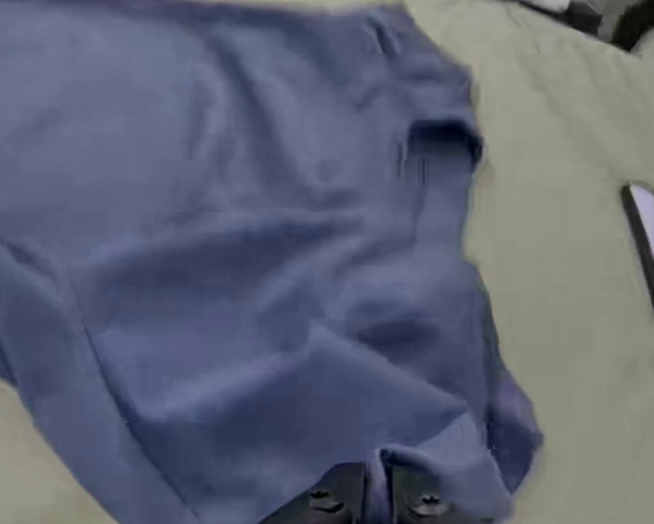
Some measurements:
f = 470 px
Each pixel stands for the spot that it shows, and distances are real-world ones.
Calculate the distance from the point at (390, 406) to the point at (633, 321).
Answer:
17.5 centimetres
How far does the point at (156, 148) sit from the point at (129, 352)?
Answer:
13.1 centimetres
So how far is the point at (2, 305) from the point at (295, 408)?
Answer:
11.3 centimetres
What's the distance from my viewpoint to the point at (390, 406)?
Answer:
14.4 centimetres
